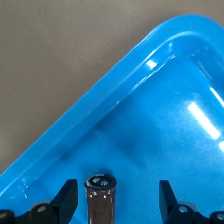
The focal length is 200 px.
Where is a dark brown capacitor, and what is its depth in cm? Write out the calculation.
Pixel: (100, 213)
Edges: (87, 207), (115, 207)
Span in pixels = 115 − 87 = 28 px
Actual span ≈ 2.4 cm
Distance from the camera = focal length × actual span ÷ span in pixels = 200 × 2.4 ÷ 28 = 17.1 cm
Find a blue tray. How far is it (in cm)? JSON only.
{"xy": [180, 139], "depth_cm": 18.4}
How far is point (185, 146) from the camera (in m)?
0.185
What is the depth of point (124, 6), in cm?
16.3
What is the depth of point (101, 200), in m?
0.169
